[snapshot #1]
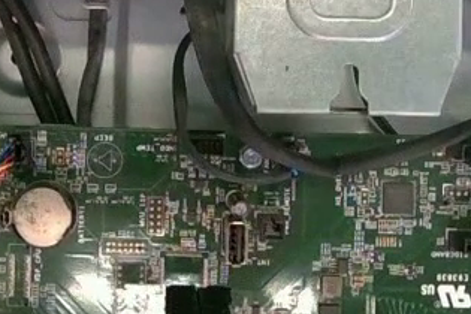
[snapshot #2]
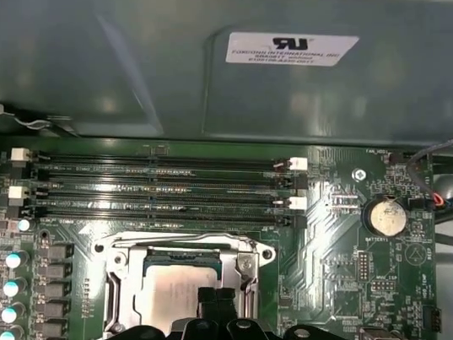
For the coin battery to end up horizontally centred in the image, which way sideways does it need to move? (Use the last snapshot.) left
